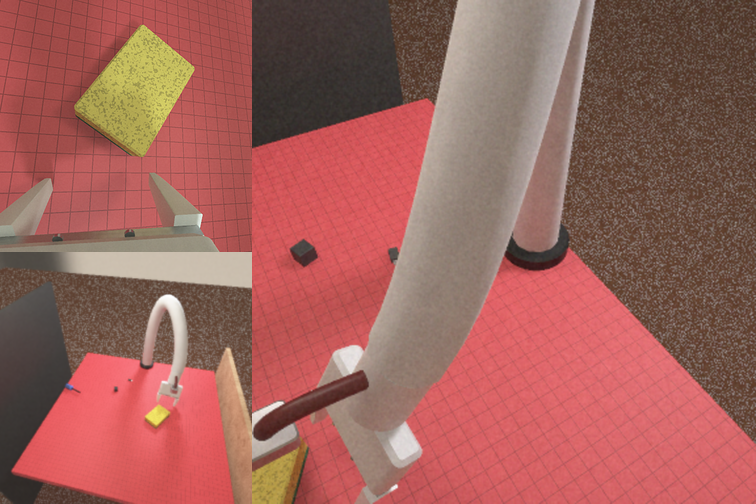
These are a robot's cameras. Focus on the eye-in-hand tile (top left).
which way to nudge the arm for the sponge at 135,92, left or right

right

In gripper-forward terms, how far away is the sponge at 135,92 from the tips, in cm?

3

